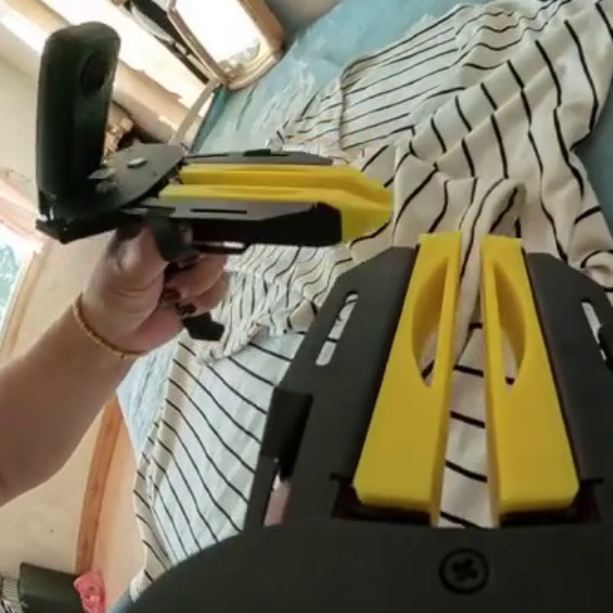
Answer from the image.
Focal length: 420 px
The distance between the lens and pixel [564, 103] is 212 millimeters.
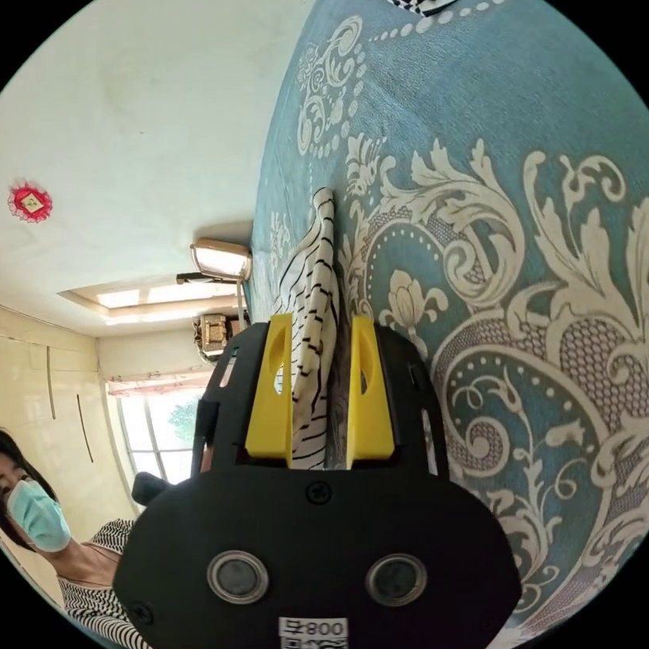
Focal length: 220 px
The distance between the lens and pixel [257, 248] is 995 millimeters.
